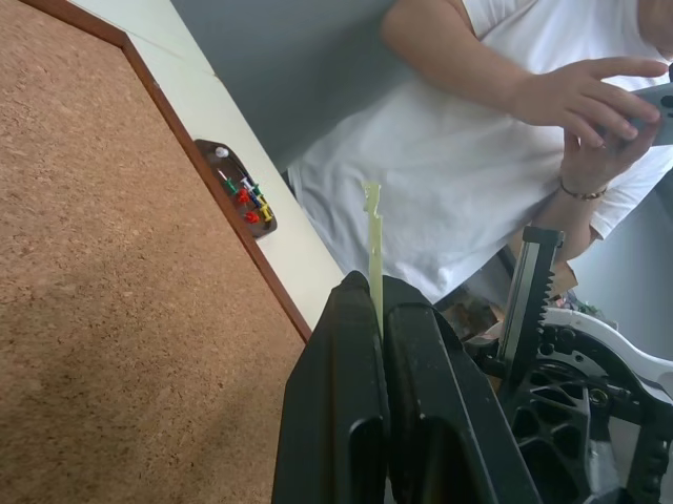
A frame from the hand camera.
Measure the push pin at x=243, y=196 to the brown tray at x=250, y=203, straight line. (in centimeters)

1.6 cm

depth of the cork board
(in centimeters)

15.2 cm

